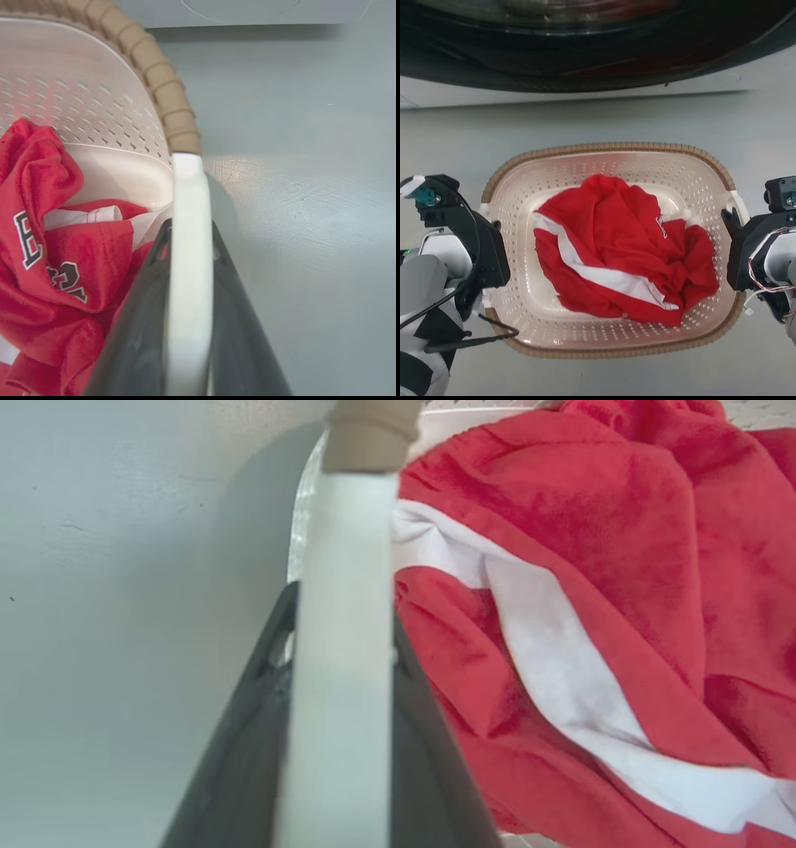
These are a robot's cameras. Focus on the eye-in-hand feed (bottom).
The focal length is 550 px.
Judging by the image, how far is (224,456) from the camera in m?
0.223

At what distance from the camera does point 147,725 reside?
227 mm

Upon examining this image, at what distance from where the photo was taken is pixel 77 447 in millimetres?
209

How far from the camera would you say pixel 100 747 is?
22.4 centimetres

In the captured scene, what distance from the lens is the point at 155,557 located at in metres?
0.221

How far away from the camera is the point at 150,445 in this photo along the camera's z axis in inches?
8.51

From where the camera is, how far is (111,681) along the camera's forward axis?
22.3cm

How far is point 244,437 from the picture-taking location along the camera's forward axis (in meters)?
0.224
